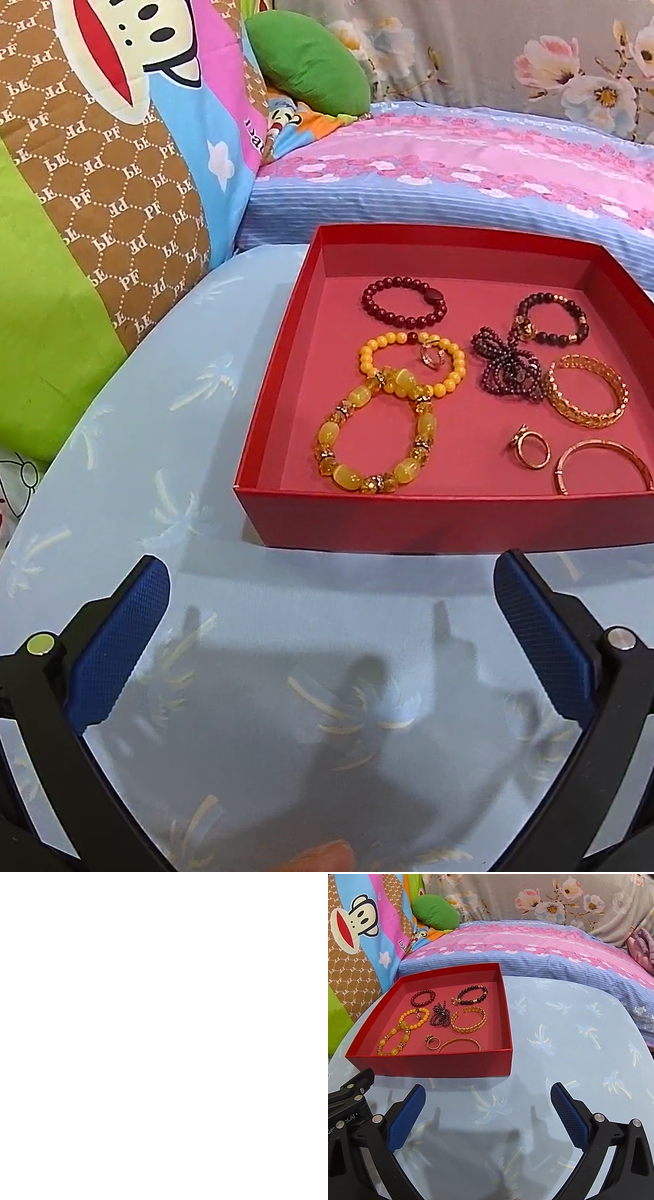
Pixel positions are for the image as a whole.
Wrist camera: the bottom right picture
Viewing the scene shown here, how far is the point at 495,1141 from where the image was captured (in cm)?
13.0

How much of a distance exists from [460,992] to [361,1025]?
0.256m

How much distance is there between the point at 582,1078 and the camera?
169 mm

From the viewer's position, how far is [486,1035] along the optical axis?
0.743 ft

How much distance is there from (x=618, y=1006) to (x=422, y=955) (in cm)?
61.1

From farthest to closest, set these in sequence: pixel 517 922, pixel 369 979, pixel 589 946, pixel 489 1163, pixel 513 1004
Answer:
pixel 517 922, pixel 589 946, pixel 369 979, pixel 513 1004, pixel 489 1163

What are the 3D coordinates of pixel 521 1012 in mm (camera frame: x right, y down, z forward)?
(52, -42, 259)

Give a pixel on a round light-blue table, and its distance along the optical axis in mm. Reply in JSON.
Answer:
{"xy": [575, 1049], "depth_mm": 199}

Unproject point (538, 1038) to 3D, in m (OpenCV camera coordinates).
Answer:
(0.068, 0.002, 0.218)

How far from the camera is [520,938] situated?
21.02 inches

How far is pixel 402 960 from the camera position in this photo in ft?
1.500

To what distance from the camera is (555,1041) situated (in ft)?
0.697

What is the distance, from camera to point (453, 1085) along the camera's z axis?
176 millimetres

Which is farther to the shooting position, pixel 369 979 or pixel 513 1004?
pixel 369 979

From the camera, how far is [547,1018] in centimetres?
24.7

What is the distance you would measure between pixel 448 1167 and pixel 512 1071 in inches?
5.30

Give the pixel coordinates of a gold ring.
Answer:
(432, 1042)

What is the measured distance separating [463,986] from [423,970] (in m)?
0.209

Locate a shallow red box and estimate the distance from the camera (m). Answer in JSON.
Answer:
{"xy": [442, 1066], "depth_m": 0.161}

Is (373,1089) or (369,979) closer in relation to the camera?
(373,1089)
